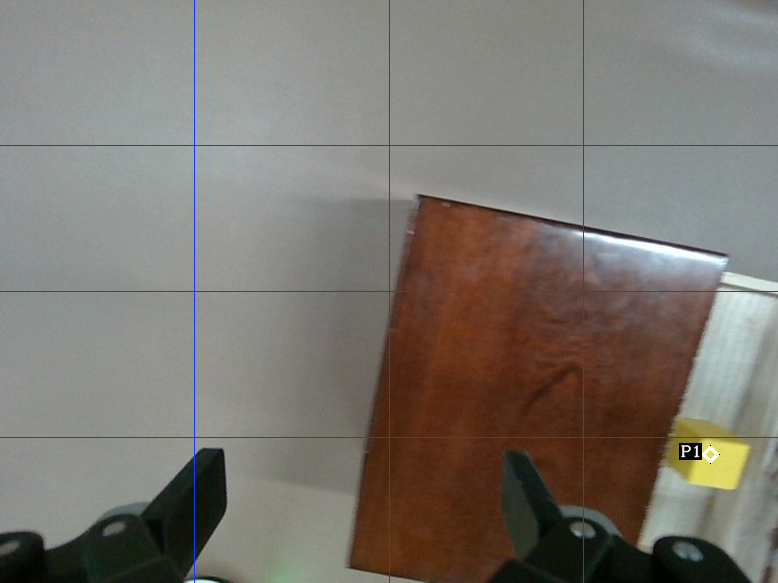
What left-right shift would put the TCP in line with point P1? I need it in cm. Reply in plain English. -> That's 31.8 centimetres right.
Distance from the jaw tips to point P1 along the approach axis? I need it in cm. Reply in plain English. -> 28.0 centimetres along the approach axis.
